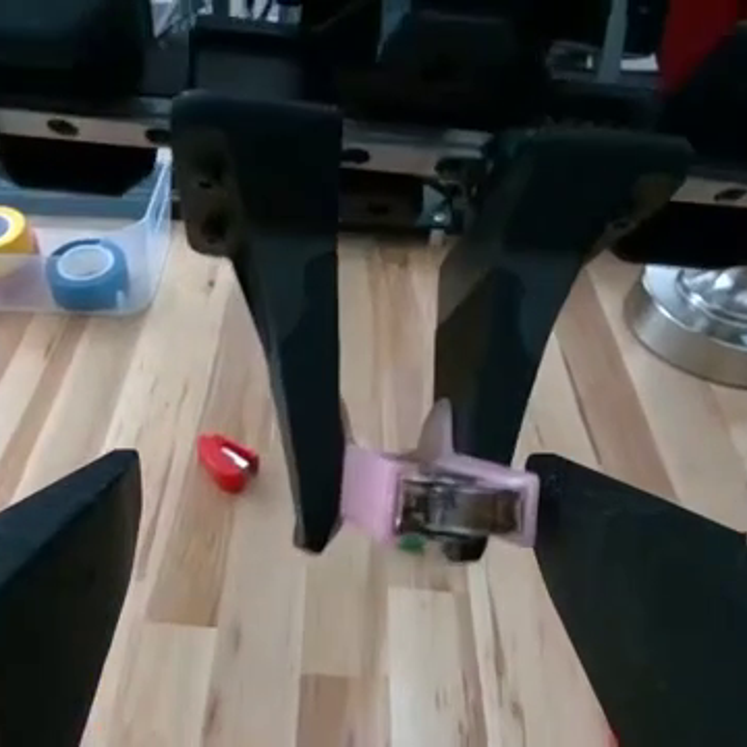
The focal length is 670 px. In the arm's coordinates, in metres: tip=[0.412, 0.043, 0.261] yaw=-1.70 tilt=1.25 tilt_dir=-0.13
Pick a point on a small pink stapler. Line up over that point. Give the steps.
Small pink stapler: at (440, 501)
Going straight down, the gripper lands at: (338, 496)
Offset right in the image ≈ 0.013 m
Offset up in the image ≈ -0.009 m
Image right, in the arm's axes = (cos(yaw), sin(yaw)) = (cos(-1.70), sin(-1.70)) = (-0.129, -0.992)
Image up, in the arm's axes = (-sin(yaw), cos(yaw)) = (0.992, -0.129)
Move = offset right × image right + offset up × image up = 0.013 × (-0.129, -0.992) + (-0.009) × (0.992, -0.129) = (-0.011, -0.012) m
New position = tip + move = (0.412, 0.043) + (-0.011, -0.012) = (0.401, 0.031) m
Distance to move = √((-0.011)² + (-0.012)²) = 0.016 m
Already lined up (within 0.02 m)? 0.016 < 0.02, so yes
